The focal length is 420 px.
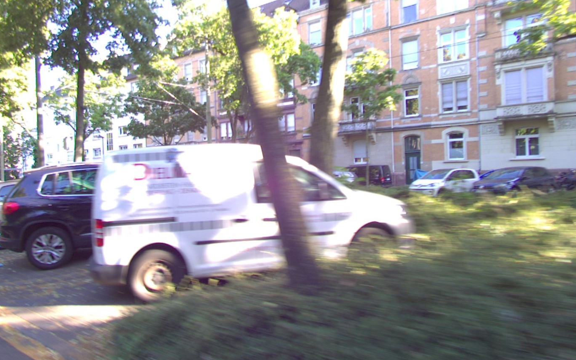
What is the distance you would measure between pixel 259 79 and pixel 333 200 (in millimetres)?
2471

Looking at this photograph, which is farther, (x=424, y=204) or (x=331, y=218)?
(x=424, y=204)

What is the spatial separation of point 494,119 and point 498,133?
39.4 inches

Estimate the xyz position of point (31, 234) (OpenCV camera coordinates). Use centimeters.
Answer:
(-403, 83, 633)

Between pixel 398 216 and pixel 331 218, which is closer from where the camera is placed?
pixel 331 218

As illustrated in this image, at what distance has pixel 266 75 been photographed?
3067 mm

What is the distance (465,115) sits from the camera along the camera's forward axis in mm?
32812

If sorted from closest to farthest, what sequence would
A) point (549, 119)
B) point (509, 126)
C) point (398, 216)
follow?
point (398, 216), point (549, 119), point (509, 126)

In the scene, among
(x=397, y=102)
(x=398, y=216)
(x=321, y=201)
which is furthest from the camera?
(x=397, y=102)

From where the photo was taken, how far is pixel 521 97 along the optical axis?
98.0 ft

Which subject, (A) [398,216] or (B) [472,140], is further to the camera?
(B) [472,140]

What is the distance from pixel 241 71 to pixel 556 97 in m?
32.3

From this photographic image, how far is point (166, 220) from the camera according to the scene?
15.4ft

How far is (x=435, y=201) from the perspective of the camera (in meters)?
8.11

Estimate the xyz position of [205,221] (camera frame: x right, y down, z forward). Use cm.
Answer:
(-95, 46, 476)

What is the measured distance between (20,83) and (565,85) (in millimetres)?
36118

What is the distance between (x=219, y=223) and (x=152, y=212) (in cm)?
77

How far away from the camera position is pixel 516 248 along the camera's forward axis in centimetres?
430

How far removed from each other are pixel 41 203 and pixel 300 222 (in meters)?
4.33

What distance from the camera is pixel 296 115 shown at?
41355 mm

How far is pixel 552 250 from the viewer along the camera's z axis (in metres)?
4.39

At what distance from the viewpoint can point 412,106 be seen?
4007cm

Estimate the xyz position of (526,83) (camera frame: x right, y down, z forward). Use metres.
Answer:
(16.05, -6.38, 29.79)
